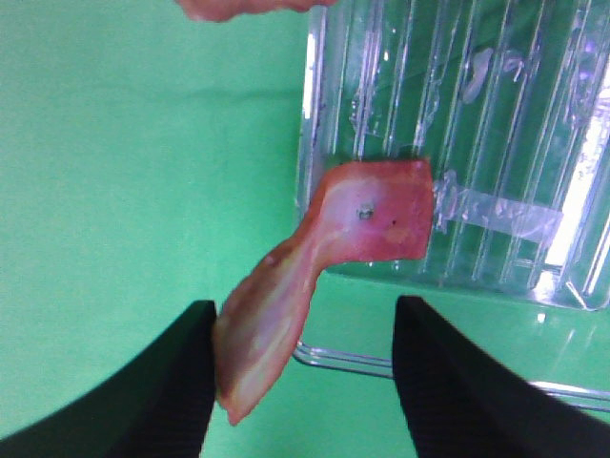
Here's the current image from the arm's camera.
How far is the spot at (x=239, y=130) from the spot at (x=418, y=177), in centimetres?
7.2 cm

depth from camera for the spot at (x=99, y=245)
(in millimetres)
217 mm

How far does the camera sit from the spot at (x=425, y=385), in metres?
0.096 m

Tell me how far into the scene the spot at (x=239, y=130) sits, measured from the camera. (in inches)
7.4 in

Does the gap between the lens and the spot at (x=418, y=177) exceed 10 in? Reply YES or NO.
NO

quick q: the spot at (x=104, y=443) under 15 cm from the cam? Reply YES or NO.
YES

